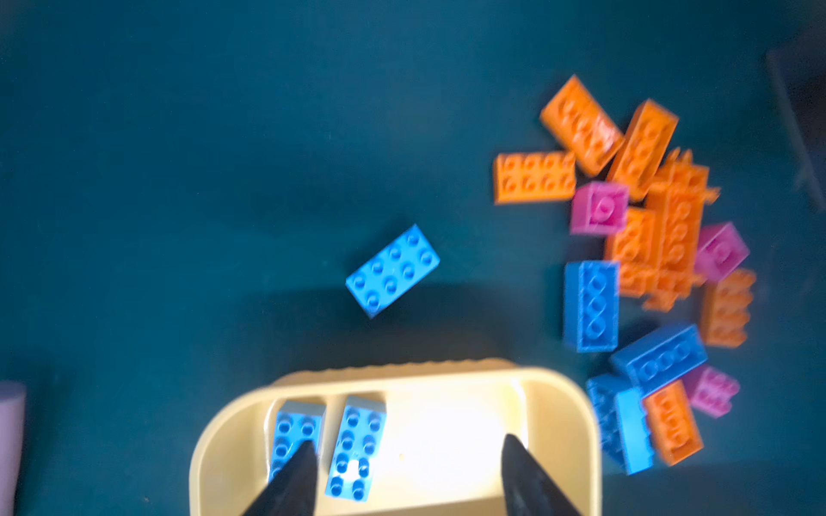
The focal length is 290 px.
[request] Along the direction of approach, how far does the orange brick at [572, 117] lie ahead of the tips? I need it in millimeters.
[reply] 196 mm more.
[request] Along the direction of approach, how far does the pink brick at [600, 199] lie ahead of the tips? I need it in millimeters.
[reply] 166 mm more.
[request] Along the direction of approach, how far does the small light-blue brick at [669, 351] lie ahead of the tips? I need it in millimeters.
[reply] 125 mm more.
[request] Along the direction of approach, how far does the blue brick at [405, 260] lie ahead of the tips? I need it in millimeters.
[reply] 134 mm more.
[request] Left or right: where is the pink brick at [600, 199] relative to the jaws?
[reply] Going by the photo, right.
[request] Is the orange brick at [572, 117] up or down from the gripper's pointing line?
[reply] To aim directly at the orange brick at [572, 117], the end effector must shift, in its own frame, up.
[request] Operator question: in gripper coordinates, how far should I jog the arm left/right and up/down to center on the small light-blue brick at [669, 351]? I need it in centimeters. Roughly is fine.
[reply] Move 22 cm to the right and 7 cm down.
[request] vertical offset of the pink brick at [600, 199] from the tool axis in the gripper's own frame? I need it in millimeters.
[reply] The up/down offset of the pink brick at [600, 199] from the tool axis, in the tool frame, is 40 mm up.
